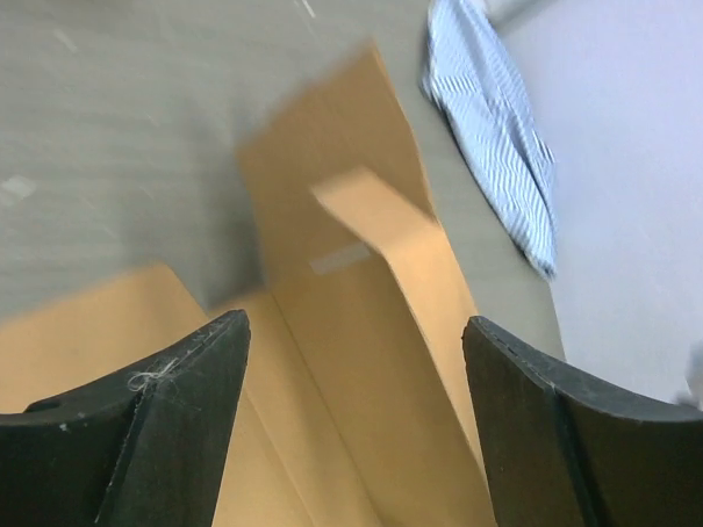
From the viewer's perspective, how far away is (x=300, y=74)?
47.5 centimetres

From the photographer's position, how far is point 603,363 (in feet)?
2.370

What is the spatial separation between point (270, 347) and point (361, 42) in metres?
0.383

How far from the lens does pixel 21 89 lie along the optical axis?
312 mm

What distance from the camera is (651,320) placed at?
0.666 metres

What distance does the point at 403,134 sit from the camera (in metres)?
0.278

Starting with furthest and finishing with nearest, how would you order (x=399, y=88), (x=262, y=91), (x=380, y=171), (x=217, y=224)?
(x=399, y=88) > (x=262, y=91) > (x=217, y=224) > (x=380, y=171)

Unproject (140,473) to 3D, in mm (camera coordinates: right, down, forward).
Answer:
(-37, 36, 78)

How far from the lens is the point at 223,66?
0.418m

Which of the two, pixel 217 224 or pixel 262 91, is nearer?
pixel 217 224

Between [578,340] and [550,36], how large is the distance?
508mm

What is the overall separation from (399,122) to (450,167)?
1.144 ft

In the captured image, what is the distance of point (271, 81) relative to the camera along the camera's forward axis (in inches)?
17.66

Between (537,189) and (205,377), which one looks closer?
(205,377)

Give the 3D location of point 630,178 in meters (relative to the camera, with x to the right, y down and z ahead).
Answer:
(0.419, -0.129, 0.673)

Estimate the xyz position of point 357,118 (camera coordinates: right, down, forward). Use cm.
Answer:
(0.4, -9.3, 29.4)

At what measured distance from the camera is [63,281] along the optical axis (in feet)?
0.994

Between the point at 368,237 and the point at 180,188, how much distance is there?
0.635ft

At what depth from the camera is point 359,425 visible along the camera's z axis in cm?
37.1

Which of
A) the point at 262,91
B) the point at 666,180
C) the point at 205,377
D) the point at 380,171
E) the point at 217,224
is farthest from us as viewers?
the point at 666,180

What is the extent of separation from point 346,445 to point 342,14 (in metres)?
0.476

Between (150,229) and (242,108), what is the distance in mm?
149

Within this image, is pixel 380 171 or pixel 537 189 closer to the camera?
pixel 380 171
